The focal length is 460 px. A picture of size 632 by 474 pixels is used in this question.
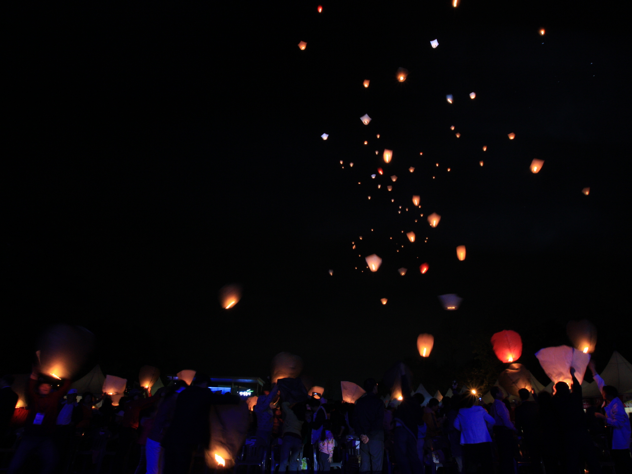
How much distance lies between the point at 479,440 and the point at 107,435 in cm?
829

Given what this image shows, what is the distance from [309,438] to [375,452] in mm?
3543

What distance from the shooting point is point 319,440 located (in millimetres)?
8894

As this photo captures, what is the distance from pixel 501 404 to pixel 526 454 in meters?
3.67

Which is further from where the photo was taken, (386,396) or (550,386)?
(550,386)

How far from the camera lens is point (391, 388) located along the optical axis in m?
8.42

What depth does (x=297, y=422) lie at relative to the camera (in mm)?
8147

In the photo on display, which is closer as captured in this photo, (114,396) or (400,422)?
(400,422)

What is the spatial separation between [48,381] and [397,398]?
8816 mm

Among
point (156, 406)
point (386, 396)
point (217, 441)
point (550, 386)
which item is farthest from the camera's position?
point (550, 386)

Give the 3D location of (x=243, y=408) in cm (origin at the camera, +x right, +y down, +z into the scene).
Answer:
(-94, 229, 615)

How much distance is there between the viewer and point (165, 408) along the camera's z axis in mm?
6253

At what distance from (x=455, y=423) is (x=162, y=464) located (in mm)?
4489

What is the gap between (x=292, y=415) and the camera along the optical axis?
8116 mm

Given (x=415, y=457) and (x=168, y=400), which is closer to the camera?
(x=168, y=400)

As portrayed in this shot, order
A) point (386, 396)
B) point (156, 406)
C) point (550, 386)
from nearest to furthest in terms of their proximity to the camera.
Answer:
point (156, 406), point (386, 396), point (550, 386)

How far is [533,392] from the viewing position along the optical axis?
48.8ft

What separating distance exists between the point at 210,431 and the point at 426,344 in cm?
934

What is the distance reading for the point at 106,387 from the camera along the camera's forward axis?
21.6 meters

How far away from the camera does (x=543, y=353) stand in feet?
28.2

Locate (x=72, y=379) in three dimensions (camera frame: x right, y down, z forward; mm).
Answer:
(-4306, 2562, 8425)

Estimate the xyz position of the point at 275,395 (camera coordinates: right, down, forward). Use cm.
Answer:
(-72, 294, 852)

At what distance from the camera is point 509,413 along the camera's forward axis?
9.36m
